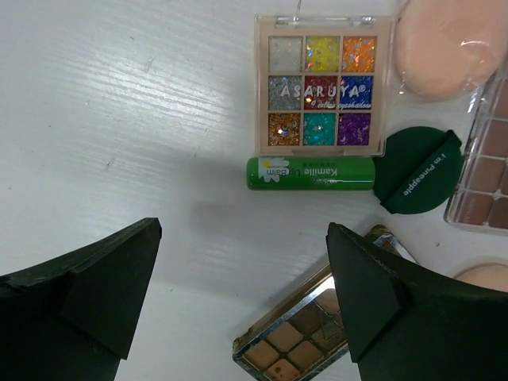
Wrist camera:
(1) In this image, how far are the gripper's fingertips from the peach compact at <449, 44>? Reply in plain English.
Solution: Right now, the peach compact at <449, 44> is 14.4 cm from the gripper tips.
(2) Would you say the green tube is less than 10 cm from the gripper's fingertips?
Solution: Yes.
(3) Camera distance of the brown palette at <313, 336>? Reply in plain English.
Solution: The camera's distance to the brown palette at <313, 336> comes out to 20.5 cm.
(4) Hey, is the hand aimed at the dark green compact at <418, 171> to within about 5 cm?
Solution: No.
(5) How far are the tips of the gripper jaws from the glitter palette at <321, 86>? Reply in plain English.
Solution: Distance from the fingertips to the glitter palette at <321, 86>: 8.7 cm.
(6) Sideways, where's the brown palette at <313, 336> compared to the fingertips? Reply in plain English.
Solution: The lateral move that lines the hand up with the brown palette at <313, 336> is 4.5 cm right.
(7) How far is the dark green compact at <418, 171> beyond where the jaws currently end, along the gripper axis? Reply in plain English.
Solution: Only counting the approach direction, the dark green compact at <418, 171> is forward of the fingertip plane by 3.9 cm.
